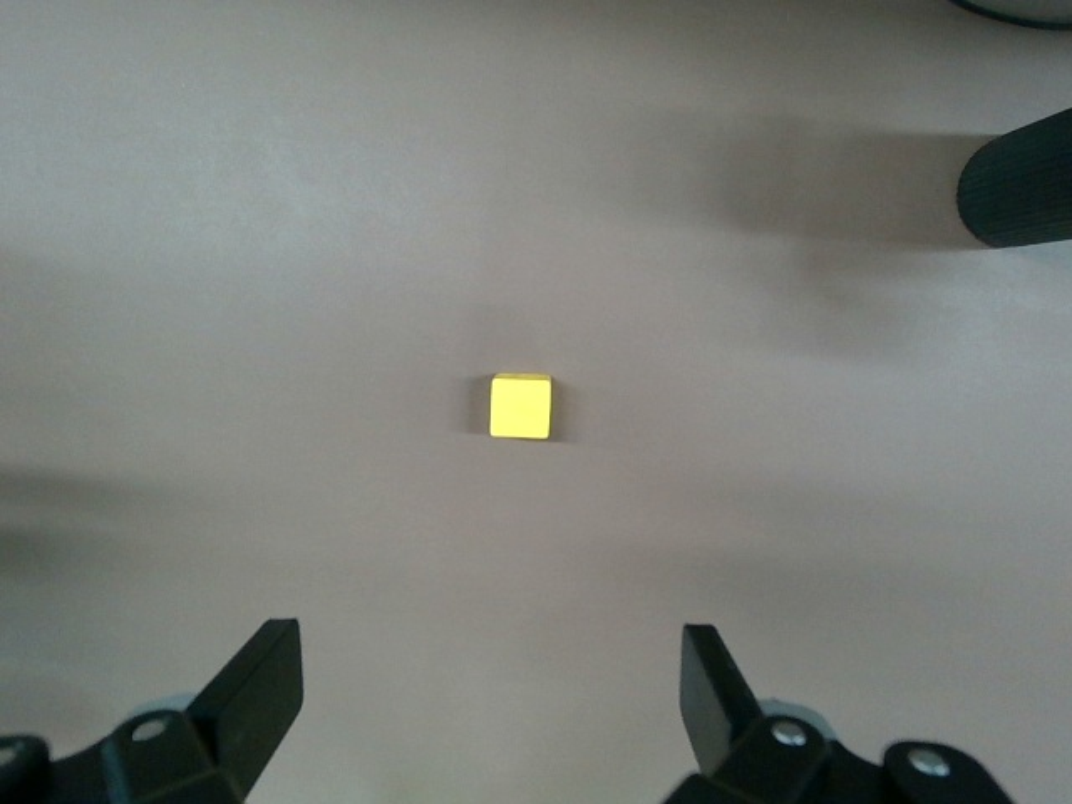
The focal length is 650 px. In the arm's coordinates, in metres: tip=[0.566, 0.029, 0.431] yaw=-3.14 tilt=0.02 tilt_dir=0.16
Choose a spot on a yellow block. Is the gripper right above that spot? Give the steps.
Yellow block: at (520, 394)
Where the gripper would land: (533, 421)
Offset right in the image ~ -0.011 m
Offset up in the image ~ 0.022 m
Image right, in the arm's axes = (cos(yaw), sin(yaw)) = (cos(-3.14), sin(-3.14)) = (-1.000, -0.002)
Image up, in the arm's axes = (-sin(yaw), cos(yaw)) = (0.002, -1.000)
Move = offset right * image right + offset up * image up = -0.011 * (-1.000, -0.002) + 0.022 * (0.002, -1.000) = (0.011, -0.022) m
New position = tip + move = (0.566, 0.029) + (0.011, -0.022) = (0.577, 0.007) m
Length of the move = sqrt(0.011**2 + (-0.022)**2) = 0.025 m
Lined up (within 0.02 m)? 0.025 >= 0.02, so no
